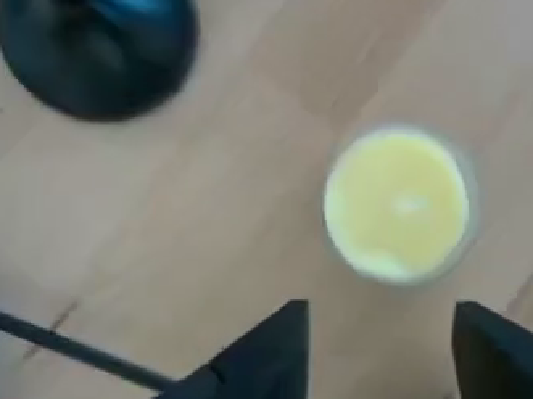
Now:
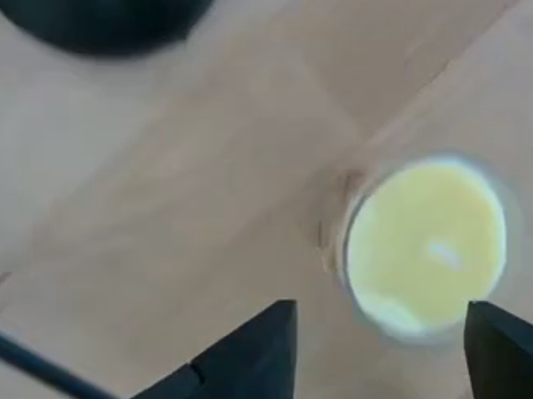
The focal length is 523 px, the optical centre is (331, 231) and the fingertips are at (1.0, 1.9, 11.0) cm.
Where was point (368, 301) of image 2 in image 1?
[357, 259]
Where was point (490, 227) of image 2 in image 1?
[447, 177]
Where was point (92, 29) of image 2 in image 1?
[110, 98]
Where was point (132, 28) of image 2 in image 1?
[138, 89]
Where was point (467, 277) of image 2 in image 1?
[437, 222]
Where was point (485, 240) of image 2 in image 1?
[445, 189]
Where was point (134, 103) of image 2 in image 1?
[151, 150]
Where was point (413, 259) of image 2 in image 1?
[386, 216]
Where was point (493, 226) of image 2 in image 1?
[450, 175]
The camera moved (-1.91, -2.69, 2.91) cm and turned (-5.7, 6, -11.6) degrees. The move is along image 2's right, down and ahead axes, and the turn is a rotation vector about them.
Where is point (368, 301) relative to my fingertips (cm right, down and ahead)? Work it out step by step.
Match in image 1: (357, 259)
Lens distortion: small
With the camera's turn undone = (357, 259) rotated by (5.7, -6, 11.6) degrees = (302, 206)
Shift in y = 206 - 301 = -95 px
Pixels from centre = 206 - 231 = -25 px
Depth = (focal length × move down - pixels from centre × move ahead) / shift = (523 × (-2.69) - (-25) × 2.91) / (-95) = (-1406.87 - (-72.75)) / (-95) = -1334.12 / (-95) = 14.0 cm
Right of the camera = (x - centre x) × depth / focal length = (368 - 331) × 14.0 / 523 = 1.0 cm
Down from the camera = (y - centre y) × depth / focal length = (301 - 231) × 14.0 / 523 = 1.9 cm
Offset = (right, down, depth) - fingertips = (1.0, 1.9, 14.0) - (1.0, 1.9, 11.0) = (0.0, 0.0, 3.0) cm
Between the fingers? no
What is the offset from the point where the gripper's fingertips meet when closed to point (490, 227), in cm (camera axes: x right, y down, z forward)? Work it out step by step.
Match in image 1: (447, 177)
Lens distortion: small
With the camera's turn undone = (447, 177) rotated by (5.7, -6, 11.6) degrees = (406, 144)
Shift in x = 406 - 490 = -84 px
Pixels from centre = 406 - 331 = 75 px
Depth = (focal length × move right - pixels from centre × move ahead) / shift = (523 × (-1.91) - 75 × 2.91) / (-84) = (-998.93 - 218.25) / (-84) = -1217.18 / (-84) = 14.5 cm
Right of the camera = (x - centre x) × depth / focal length = (490 - 331) × 14.5 / 523 = 4.4 cm
Down from the camera = (y - centre y) × depth / focal length = (227 - 231) × 14.5 / 523 = -0.1 cm
Offset = (right, down, depth) - fingertips = (4.4, -0.1, 14.5) - (1.0, 1.9, 11.0) = (3.4, -2.0, 3.5) cm
Between the fingers? no
